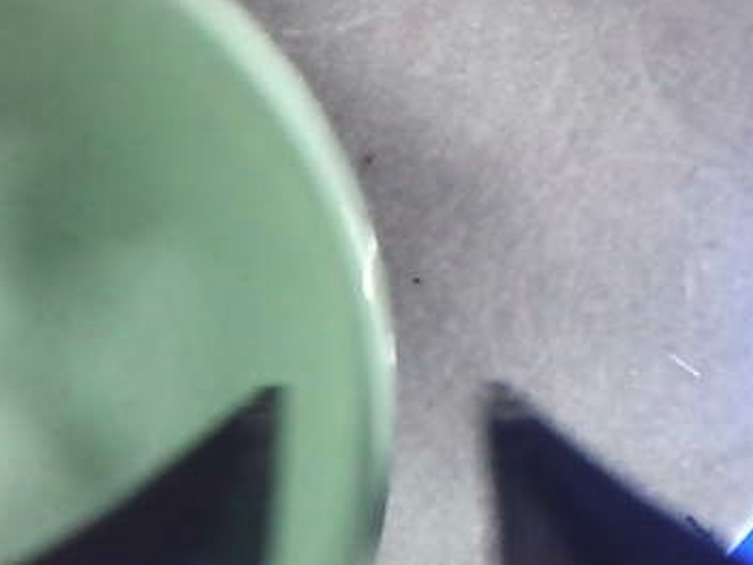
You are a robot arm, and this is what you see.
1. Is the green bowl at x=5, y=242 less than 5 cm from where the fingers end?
no
